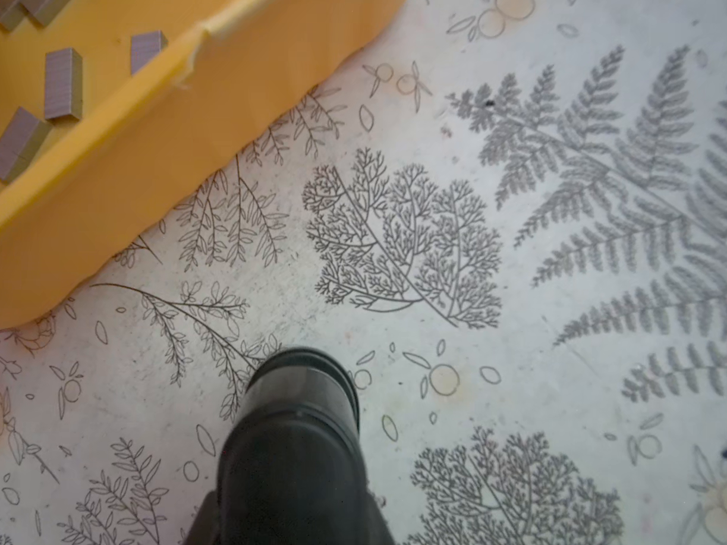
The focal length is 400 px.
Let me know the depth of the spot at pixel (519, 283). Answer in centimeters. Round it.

14

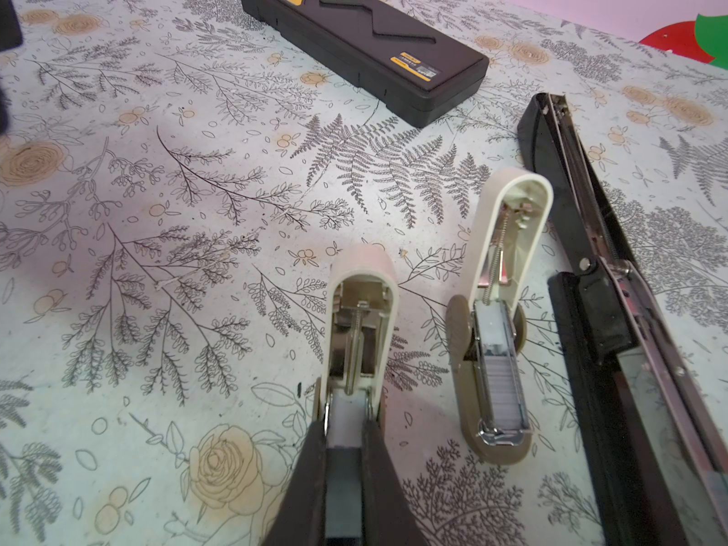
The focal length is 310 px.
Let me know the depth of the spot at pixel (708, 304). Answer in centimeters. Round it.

19

